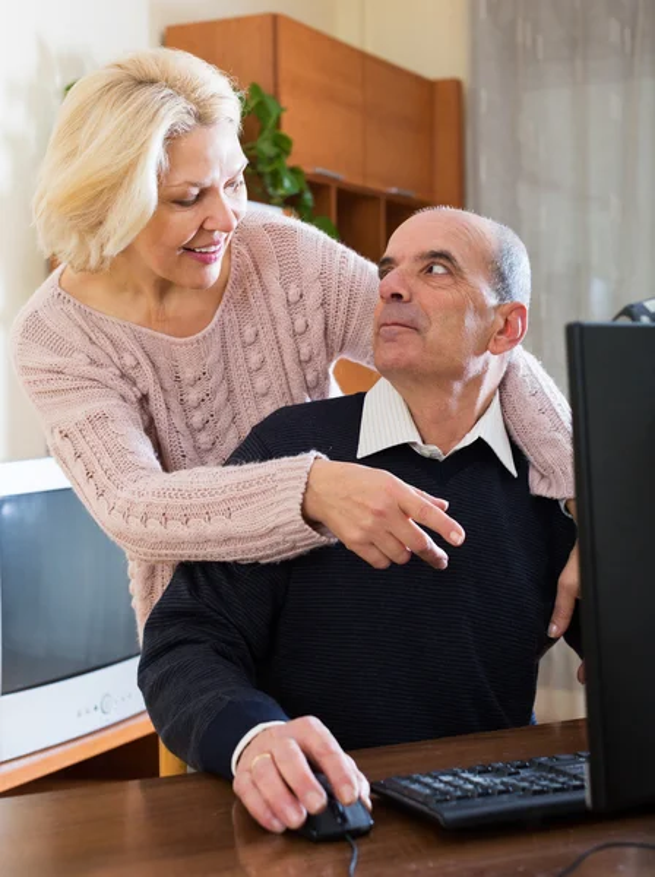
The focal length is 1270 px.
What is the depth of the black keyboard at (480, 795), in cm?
108.2
